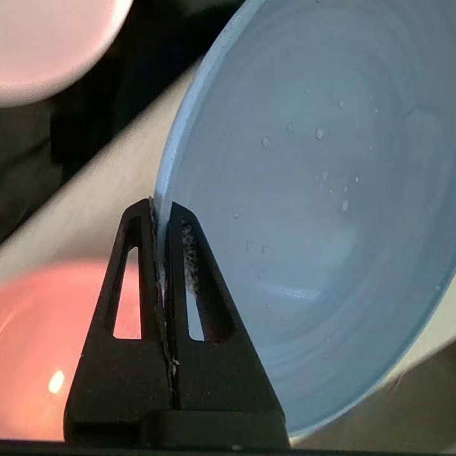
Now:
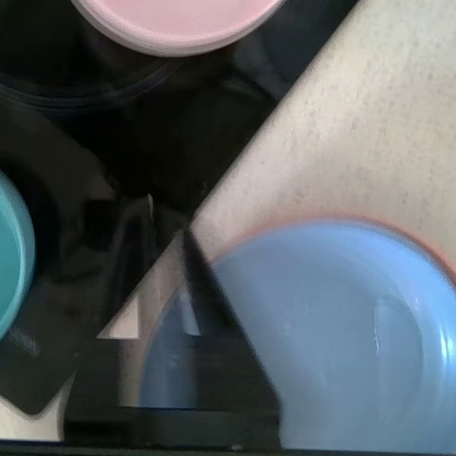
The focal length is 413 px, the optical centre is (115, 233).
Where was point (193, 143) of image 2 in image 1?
[28, 154]
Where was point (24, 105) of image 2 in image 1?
out of view
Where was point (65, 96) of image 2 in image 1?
out of view
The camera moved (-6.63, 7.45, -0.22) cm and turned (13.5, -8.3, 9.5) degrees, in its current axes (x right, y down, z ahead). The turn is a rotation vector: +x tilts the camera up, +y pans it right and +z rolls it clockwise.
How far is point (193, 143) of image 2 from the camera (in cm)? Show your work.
In image 1: (28, 154)
Lens distortion: small
Corrected for the turn = (28, 154) rotated by (-13.5, 8.3, -9.5) degrees = (86, 263)
Disparity in y = 263 - 143 = 120 px
Pixels from centre = 263 - 233 = 30 px
Depth = (focal length · move down - pixels from centre · move ahead) / disparity = (413 · 7.45 - 30 · (-0.22)) / 120 = (3076.85 - (-6.6)) / 120 = 3083.45 / 120 = 25.7 cm
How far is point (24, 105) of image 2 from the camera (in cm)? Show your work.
In image 1: out of view, so can't triangulate
Depth by eye ≈ 25.0 cm
